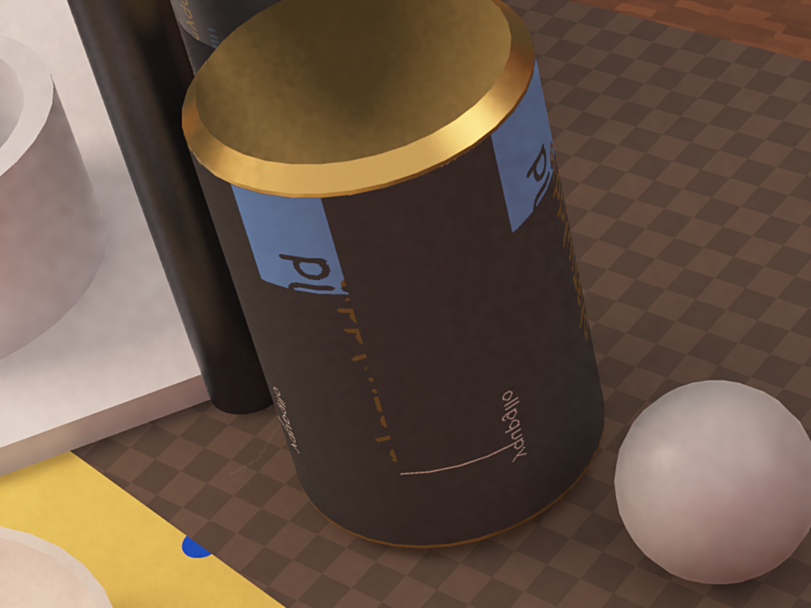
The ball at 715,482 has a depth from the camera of 43.7cm.
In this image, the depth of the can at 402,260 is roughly 43.1cm.
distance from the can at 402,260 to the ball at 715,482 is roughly 7.7cm
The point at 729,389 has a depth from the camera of 45.1cm.
